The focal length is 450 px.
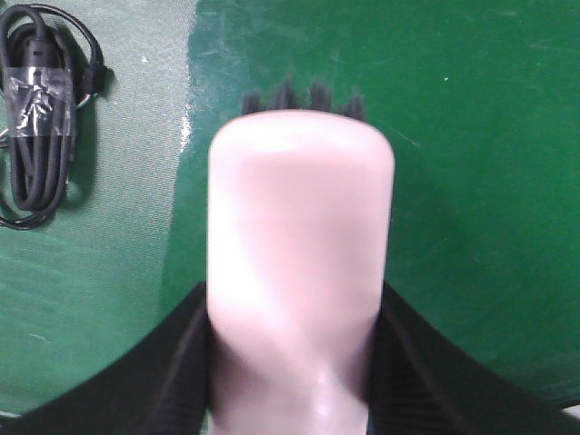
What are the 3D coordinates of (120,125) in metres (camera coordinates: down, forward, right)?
(-0.053, 0.258, -0.097)

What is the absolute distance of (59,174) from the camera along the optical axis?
0.238 m

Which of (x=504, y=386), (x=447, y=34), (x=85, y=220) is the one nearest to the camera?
(x=504, y=386)

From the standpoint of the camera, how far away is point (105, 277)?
0.272 metres

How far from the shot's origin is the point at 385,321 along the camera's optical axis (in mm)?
106

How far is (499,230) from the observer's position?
267 mm

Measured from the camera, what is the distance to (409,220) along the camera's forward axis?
0.266m

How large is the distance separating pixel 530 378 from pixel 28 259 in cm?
31.5

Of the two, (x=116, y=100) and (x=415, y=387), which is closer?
(x=415, y=387)

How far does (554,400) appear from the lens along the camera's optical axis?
0.946ft

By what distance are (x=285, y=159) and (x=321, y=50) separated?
0.572 ft

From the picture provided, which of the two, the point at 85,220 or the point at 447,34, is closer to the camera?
the point at 447,34

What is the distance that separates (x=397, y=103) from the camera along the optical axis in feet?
0.825

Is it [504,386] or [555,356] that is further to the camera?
[555,356]

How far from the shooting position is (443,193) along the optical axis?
0.262 meters

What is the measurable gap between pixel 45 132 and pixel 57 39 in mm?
49

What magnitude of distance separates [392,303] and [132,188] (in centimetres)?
19.7

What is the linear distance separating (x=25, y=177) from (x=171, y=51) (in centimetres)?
10.3

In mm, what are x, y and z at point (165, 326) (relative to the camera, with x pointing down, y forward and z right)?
(23, 98, -27)

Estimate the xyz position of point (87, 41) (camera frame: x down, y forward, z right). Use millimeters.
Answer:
(-96, 244, -110)

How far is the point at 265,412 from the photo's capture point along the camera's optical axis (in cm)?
10.2

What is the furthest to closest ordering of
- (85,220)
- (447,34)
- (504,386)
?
(85,220), (447,34), (504,386)

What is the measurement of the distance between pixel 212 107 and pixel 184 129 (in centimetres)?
2.0
